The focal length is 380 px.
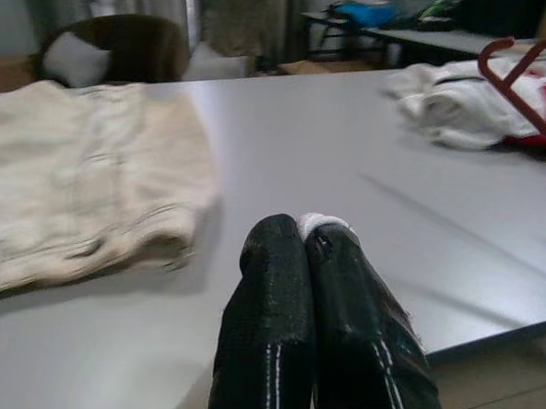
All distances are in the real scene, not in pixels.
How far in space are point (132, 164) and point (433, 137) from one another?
37.9 cm

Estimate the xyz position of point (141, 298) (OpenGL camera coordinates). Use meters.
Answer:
(-0.087, -0.063, -0.247)

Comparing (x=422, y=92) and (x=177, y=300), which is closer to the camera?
(x=177, y=300)

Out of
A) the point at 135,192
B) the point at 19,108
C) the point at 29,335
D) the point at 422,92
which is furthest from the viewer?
the point at 422,92

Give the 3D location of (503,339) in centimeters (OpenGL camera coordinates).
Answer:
(14.2, -8.4, -23.1)

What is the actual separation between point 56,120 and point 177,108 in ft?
0.58

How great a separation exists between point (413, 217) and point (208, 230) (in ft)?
0.60

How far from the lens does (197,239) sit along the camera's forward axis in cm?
30.4

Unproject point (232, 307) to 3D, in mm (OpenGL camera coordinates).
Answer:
(-7, -19, -69)

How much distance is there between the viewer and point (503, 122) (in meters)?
0.46

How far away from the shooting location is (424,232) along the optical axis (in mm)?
320

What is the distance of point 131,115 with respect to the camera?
0.52 m

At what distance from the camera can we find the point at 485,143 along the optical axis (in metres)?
0.48

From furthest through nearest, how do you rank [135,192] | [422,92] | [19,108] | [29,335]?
[422,92], [19,108], [135,192], [29,335]

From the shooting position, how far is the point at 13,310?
0.24 meters

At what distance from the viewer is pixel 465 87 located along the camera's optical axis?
1.595ft

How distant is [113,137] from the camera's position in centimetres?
43.5

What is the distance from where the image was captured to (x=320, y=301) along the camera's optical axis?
0.219 ft

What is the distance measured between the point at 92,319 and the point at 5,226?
119mm

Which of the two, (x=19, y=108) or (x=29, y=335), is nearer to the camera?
(x=29, y=335)

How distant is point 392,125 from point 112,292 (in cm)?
45.0

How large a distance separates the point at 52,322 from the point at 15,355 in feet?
0.08

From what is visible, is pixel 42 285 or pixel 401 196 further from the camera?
pixel 401 196
